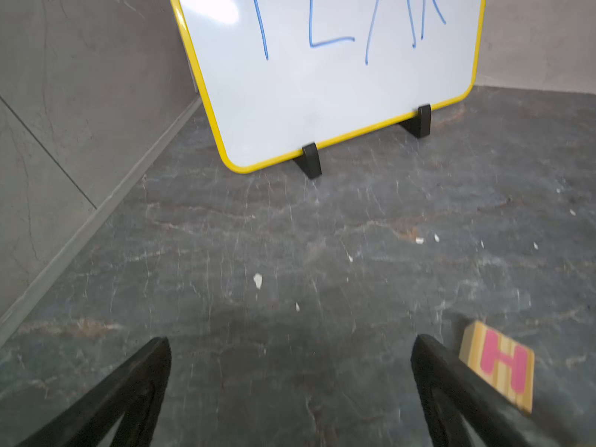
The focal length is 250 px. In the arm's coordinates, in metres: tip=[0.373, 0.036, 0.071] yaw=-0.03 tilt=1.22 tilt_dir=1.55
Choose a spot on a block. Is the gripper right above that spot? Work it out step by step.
Block: pixel (501, 360)
Going straight down, the gripper lands at: (294, 389)
Gap right in the picture ≈ 0.112 m
Gap up in the picture ≈ 0.009 m
Picture right, in the arm's axes = (cos(yaw), sin(yaw)) = (cos(-0.03), sin(-0.03)) = (1.000, -0.030)
Picture up, in the arm's axes = (-sin(yaw), cos(yaw)) = (0.030, 1.000)
Move = gap right * picture right + gap up * picture up = 0.112 * (1.000, -0.030) + 0.009 * (0.030, 1.000) = (0.112, 0.006) m
New position = tip + move = (0.373, 0.036) + (0.112, 0.006) = (0.485, 0.042) m
Length of the move = sqrt(0.112^2 + 0.006^2) = 0.112 m
Lined up (within 0.02 m)? 0.112 >= 0.02, so no
